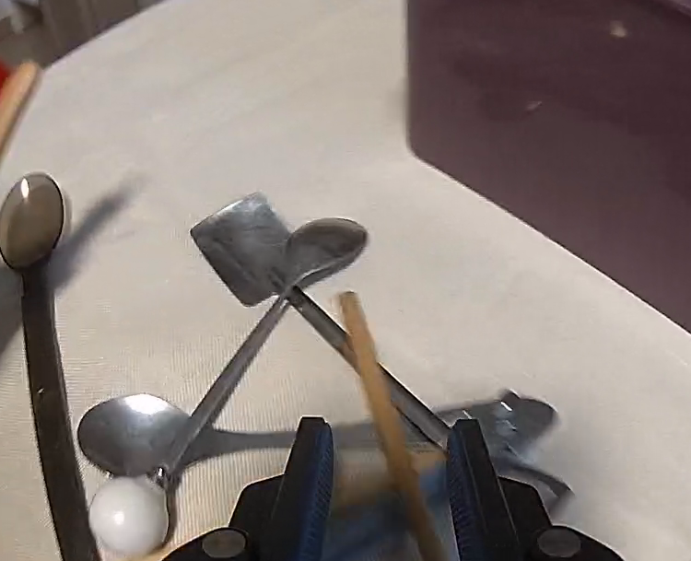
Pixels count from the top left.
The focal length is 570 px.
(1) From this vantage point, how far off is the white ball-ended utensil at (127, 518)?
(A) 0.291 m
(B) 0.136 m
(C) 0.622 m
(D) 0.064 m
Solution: (B)
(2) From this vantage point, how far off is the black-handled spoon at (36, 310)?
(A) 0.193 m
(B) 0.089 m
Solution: (A)
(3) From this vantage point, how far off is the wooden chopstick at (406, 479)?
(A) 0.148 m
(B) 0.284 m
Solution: (A)
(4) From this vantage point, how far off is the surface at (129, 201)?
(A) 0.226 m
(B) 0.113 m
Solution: (A)
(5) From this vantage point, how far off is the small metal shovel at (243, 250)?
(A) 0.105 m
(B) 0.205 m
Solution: (B)
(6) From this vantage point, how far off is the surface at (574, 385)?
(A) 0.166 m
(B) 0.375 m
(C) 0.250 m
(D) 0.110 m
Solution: (A)
